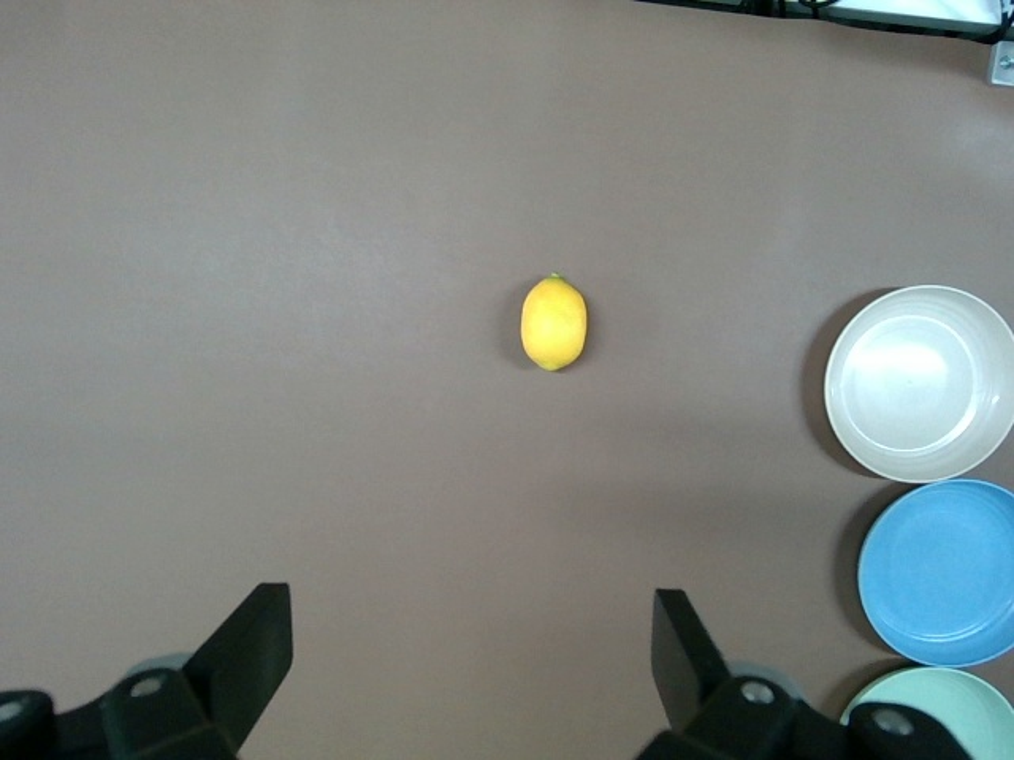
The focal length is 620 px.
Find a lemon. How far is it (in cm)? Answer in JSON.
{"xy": [555, 315], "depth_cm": 56.6}
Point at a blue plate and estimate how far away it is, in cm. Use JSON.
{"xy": [938, 550], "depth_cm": 63.5}
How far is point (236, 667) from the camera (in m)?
0.123
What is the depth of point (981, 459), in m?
0.610
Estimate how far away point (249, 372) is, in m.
0.626
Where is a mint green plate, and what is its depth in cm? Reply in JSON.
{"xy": [973, 711], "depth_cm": 64.2}
